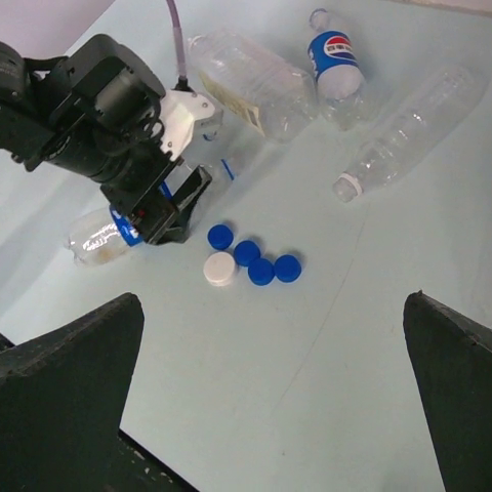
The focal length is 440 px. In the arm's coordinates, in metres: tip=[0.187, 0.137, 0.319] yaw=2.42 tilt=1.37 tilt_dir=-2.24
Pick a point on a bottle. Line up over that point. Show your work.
Bottle: at (415, 127)
Spot straight below the gripper: (352, 413)
Offset right in the picture ≈ 0.099 m
Offset up in the picture ≈ 0.295 m
Picture right, in the arm's axes = (cos(yaw), sin(yaw)) = (cos(2.42), sin(2.42)) = (-0.751, 0.661)
Picture up, in the arm's axes = (-sin(yaw), cos(yaw)) = (-0.661, -0.751)
Move = offset right · picture right + offset up · picture up = 0.099 · (-0.751, 0.661) + 0.295 · (-0.661, -0.751) = (-0.269, -0.156) m
Target = tip + move = (0.187, 0.137) + (-0.269, -0.156) = (-0.082, -0.019) m
Length of the move = √((-0.269)² + (-0.156)²) = 0.311 m
Lined up before the move (within 0.02 m)? 0.311 ≥ 0.02, so no
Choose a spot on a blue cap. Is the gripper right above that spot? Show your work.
Blue cap: at (219, 236)
Spot straight below the gripper: (352, 413)
Offset right in the picture ≈ -0.142 m
Offset up in the picture ≈ 0.205 m
Picture right, in the arm's axes = (cos(yaw), sin(yaw)) = (cos(2.42), sin(2.42)) = (-0.751, 0.661)
Picture up, in the arm's axes = (-sin(yaw), cos(yaw)) = (-0.661, -0.751)
Move = offset right · picture right + offset up · picture up = -0.142 · (-0.751, 0.661) + 0.205 · (-0.661, -0.751) = (-0.029, -0.248) m
Target = tip + move = (0.187, 0.137) + (-0.029, -0.248) = (0.158, -0.111) m
Length of the move = √((-0.029)² + (-0.248)²) = 0.250 m
Lined up (within 0.02 m)? 0.250 ≥ 0.02, so no
